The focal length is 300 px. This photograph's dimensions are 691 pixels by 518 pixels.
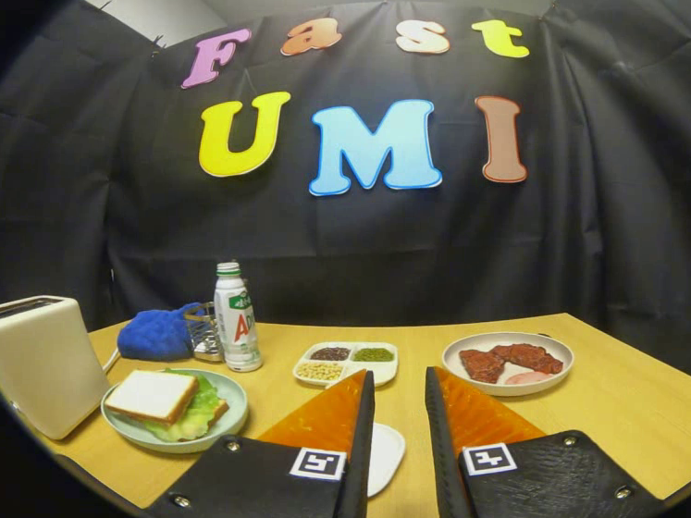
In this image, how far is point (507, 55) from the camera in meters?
0.65

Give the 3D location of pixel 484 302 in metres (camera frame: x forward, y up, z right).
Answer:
(0.721, -0.135, 0.356)

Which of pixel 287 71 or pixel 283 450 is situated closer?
pixel 283 450

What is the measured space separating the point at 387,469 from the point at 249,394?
0.25m

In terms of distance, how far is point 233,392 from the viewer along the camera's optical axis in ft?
1.13

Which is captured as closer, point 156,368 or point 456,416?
point 456,416

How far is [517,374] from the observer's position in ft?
1.08

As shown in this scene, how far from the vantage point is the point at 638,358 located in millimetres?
271

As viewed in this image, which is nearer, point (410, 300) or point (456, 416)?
point (456, 416)

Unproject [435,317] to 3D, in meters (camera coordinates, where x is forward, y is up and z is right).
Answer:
(0.749, -0.177, 0.229)

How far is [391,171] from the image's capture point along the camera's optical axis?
73.5cm

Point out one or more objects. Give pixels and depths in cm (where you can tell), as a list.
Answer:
- greens (201,413): 27.2 cm
- small white dish (386,457): 21.9 cm
- bottle (237,318): 44.6 cm
- toaster (41,364)
- table (631,406)
- green plate (168,446)

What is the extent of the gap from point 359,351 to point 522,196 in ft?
1.98

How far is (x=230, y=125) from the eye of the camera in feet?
2.69

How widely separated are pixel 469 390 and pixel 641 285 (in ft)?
2.79

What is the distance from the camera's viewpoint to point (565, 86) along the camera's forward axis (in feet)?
2.01

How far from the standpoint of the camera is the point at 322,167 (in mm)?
770

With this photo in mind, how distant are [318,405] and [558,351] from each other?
0.42 m
